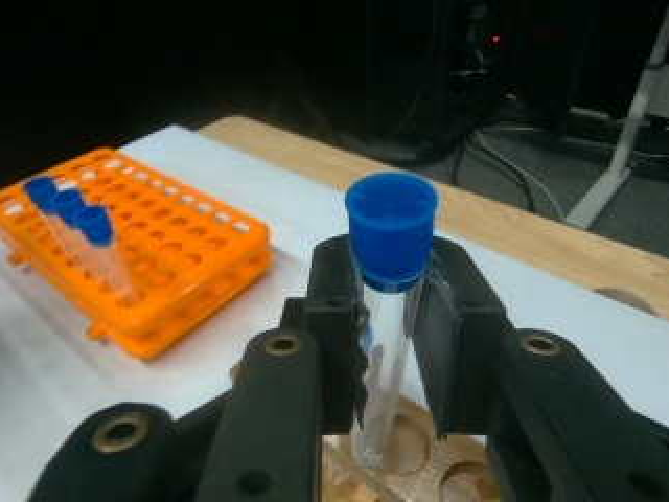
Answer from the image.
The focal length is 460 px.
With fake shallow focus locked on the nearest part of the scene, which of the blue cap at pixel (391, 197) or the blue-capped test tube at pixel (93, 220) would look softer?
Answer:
The blue-capped test tube
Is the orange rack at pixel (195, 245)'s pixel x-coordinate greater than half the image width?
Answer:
No
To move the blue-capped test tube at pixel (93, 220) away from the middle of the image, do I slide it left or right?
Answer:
Left
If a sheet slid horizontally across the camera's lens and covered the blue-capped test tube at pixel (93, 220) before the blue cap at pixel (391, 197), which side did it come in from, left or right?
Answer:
Left
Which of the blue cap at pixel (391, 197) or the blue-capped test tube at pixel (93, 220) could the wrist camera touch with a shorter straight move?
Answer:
The blue cap
